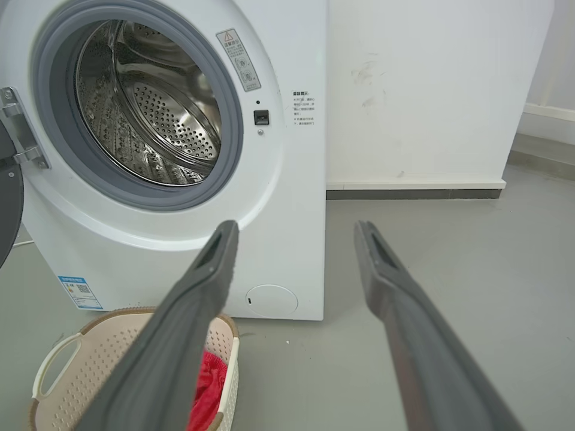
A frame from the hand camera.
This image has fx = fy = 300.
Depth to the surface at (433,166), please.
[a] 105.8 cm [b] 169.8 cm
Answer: [a] 105.8 cm
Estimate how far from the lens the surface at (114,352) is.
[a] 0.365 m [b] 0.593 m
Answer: [b] 0.593 m
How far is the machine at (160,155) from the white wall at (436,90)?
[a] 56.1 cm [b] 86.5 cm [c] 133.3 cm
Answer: [b] 86.5 cm
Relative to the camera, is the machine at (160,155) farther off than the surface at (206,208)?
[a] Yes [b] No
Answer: [a] Yes
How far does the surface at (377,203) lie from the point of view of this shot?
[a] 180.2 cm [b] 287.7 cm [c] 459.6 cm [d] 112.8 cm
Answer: [d] 112.8 cm
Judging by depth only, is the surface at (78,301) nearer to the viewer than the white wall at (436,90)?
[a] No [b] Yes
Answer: [b] Yes
